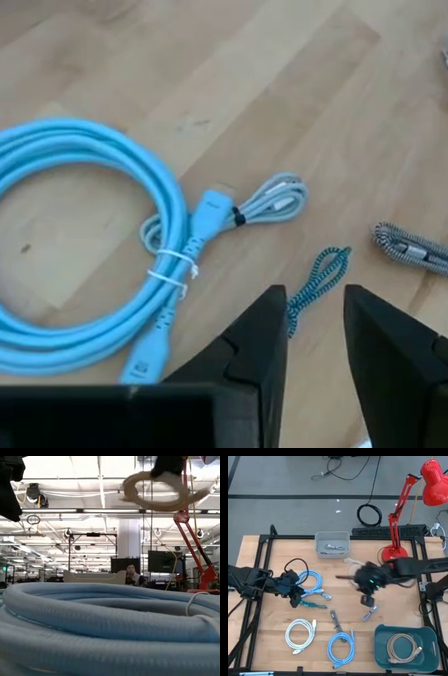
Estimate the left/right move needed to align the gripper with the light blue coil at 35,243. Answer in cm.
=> 15.1 left
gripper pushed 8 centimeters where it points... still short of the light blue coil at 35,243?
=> Yep
